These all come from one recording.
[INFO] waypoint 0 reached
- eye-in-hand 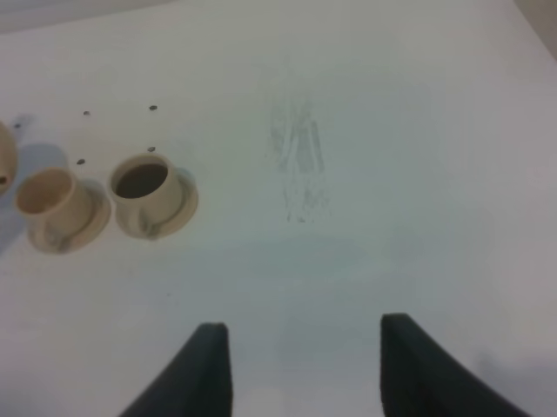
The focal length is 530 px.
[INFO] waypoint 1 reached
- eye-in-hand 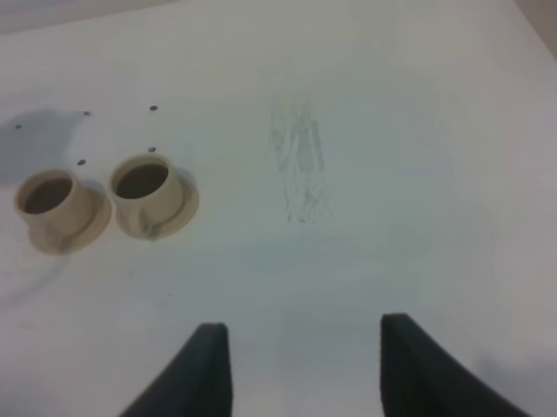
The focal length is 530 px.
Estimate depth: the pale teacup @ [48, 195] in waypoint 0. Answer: 47.2 centimeters
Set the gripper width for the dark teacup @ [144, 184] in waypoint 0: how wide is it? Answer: 5.9 centimeters
